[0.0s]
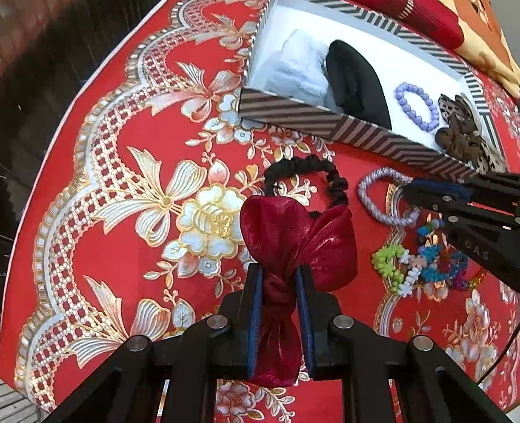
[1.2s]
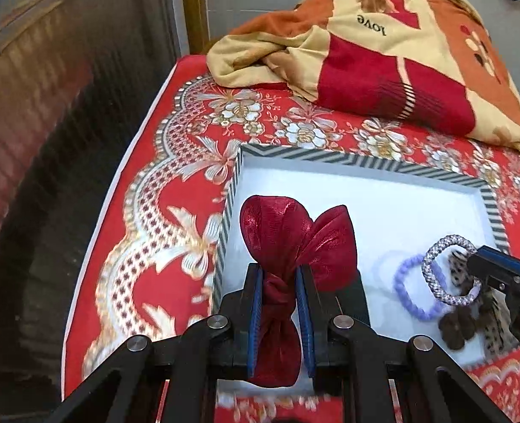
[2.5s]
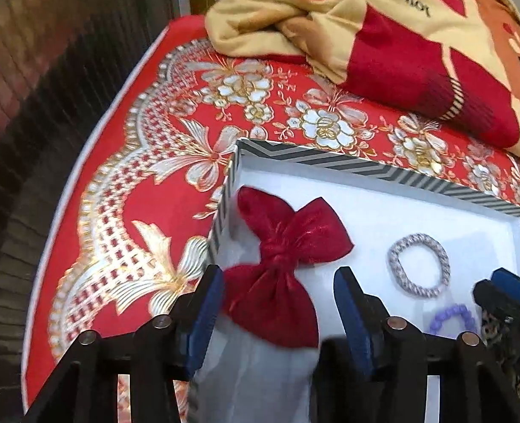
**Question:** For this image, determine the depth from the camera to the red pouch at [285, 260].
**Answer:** 0.149 metres.

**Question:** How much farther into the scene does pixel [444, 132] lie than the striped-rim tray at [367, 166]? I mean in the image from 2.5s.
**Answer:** 0.069 metres.

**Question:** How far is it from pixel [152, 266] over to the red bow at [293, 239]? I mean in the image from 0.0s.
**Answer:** 0.100 metres.

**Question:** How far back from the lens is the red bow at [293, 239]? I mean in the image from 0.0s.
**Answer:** 0.123 metres.

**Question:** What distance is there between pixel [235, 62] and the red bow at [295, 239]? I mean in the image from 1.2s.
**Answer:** 0.325 metres.

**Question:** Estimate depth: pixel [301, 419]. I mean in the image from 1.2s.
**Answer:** 0.169 metres.

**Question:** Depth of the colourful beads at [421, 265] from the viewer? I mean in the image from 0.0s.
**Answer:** 0.180 metres.

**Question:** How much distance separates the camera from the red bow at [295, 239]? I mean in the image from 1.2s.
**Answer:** 0.128 metres.

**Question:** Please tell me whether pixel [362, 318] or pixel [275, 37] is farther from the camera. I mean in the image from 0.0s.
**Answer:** Pixel [275, 37].

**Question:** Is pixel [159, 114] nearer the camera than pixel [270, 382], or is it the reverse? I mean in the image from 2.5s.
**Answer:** Pixel [270, 382].

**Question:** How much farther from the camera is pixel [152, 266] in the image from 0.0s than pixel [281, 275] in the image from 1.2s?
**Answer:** 0.041 metres.

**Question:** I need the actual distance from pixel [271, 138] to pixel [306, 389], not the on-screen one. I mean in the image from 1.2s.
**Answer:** 0.272 metres.

